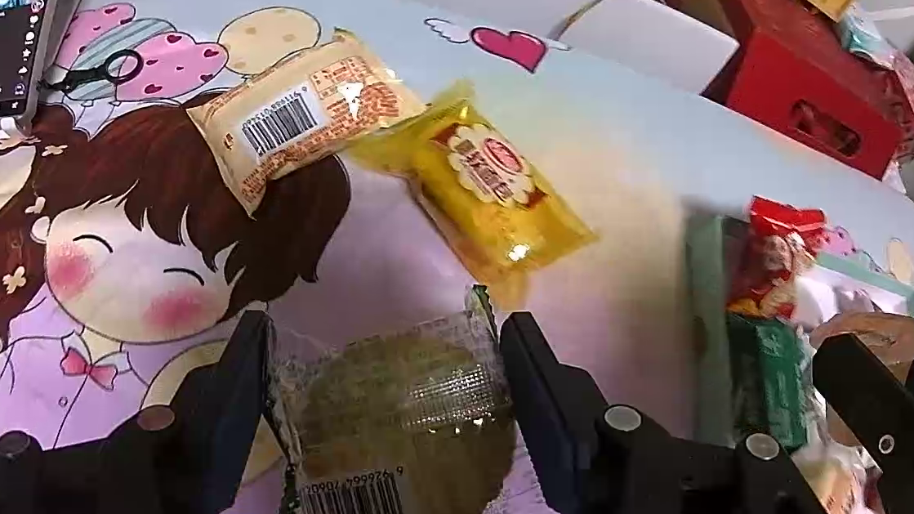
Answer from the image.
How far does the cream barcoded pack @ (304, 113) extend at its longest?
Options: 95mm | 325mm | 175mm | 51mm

95mm

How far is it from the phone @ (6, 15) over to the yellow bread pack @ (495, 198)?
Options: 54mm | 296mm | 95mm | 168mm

296mm

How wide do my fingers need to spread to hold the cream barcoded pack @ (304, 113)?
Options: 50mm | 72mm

50mm

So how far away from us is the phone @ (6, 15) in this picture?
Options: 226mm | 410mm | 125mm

226mm

